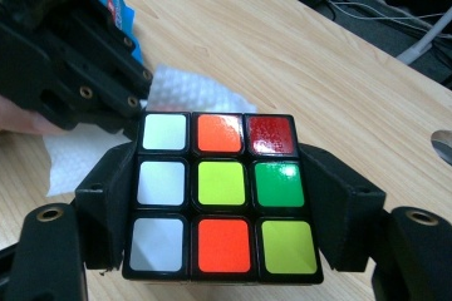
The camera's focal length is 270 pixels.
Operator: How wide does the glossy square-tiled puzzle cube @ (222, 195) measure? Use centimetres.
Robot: That'd be about 4.9 cm.
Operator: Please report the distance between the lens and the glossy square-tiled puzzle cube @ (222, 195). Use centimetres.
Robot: Looks like 7.7 cm.
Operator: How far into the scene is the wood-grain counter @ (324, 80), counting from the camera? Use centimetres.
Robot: 28.8 cm from the camera.
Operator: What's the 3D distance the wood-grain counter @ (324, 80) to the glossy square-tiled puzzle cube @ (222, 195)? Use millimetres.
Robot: Looks like 266 mm.
